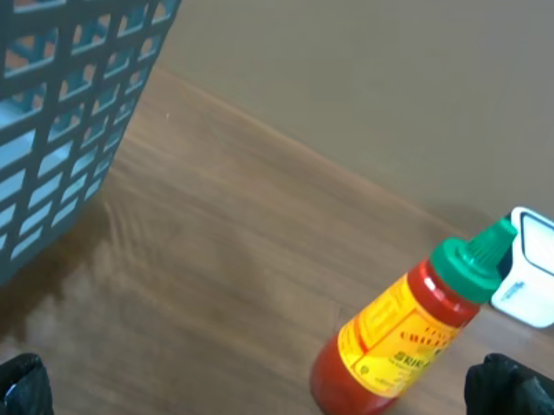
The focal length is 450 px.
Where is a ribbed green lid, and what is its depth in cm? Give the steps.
Location: (465, 261)
Opposite edges: (453, 288), (498, 221)
Apparent size = sqrt((498 - 453)**2 + (288 - 221)**2) = 81 px
Actual size ~ 4.5 cm
Depth = focal length * actual size / apparent size = 450 * 4.5 / 81 = 25.0 cm
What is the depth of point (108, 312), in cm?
31.4
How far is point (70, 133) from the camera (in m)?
0.226
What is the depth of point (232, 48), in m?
0.603
